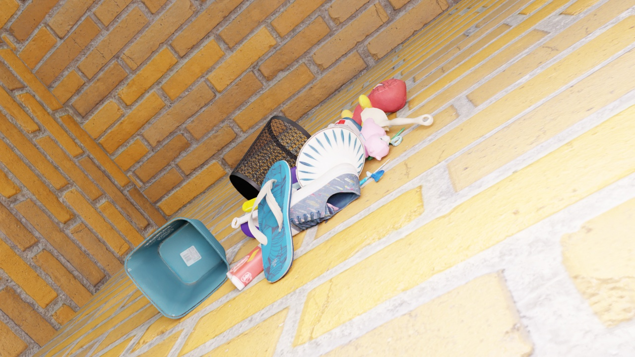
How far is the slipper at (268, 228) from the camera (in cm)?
93.5
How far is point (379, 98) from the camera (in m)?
1.349
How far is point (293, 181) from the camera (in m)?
1.218
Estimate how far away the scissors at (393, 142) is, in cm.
113.0
